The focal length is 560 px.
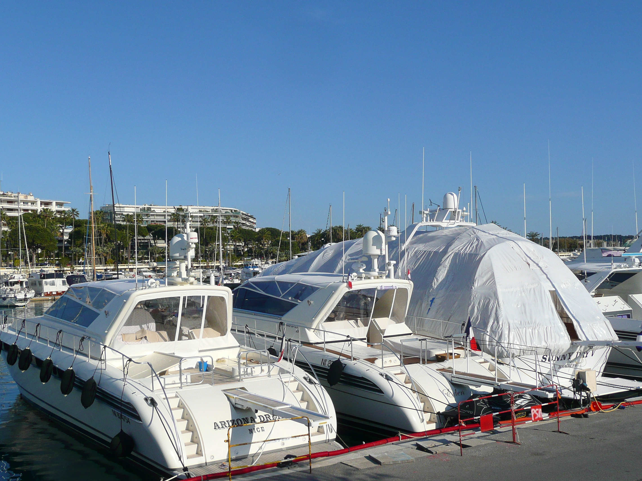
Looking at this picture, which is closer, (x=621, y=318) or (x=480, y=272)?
(x=480, y=272)

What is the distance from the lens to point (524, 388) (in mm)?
10750

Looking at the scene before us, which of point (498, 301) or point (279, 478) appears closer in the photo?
point (279, 478)

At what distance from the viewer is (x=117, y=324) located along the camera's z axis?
443 inches

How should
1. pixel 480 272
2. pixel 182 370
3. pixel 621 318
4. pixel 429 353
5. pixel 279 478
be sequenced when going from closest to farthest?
1. pixel 279 478
2. pixel 182 370
3. pixel 429 353
4. pixel 480 272
5. pixel 621 318

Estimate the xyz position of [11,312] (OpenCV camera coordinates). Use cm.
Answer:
(-964, 226, 1744)

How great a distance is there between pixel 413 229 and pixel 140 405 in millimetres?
12922

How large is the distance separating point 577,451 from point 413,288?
336 inches

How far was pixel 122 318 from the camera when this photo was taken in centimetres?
1123

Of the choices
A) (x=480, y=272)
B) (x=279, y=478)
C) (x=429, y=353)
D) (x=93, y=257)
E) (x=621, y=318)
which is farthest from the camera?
(x=93, y=257)

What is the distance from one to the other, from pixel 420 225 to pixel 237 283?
1285 inches

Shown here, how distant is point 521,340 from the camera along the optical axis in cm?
1493

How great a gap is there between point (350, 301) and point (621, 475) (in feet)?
26.2

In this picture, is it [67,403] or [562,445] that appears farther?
[67,403]

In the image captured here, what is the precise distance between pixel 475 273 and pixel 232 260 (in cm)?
6445

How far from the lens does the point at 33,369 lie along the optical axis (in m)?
13.1

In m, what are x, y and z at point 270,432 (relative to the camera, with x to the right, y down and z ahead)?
(-0.84, 3.18, 9.29)

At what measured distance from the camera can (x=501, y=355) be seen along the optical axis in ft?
48.5

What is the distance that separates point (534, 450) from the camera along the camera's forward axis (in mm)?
8965

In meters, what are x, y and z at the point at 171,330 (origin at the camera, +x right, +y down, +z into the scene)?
(-3.15, 1.90, 11.87)

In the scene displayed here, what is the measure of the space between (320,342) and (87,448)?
221 inches

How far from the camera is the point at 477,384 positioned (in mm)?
11244

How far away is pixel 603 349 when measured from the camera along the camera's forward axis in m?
16.2
